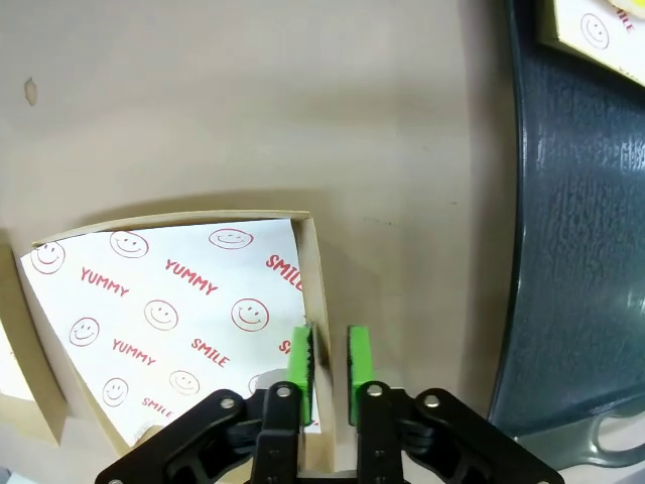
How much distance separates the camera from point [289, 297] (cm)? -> 16.4 centimetres or so.
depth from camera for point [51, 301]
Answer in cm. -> Estimated at 13.2 centimetres.
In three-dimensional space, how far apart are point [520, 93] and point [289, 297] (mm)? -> Approximately 135 millimetres.
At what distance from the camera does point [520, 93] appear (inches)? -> 4.9 inches, roughly.
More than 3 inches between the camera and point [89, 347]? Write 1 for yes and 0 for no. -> 1
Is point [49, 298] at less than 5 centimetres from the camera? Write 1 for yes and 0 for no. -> 0
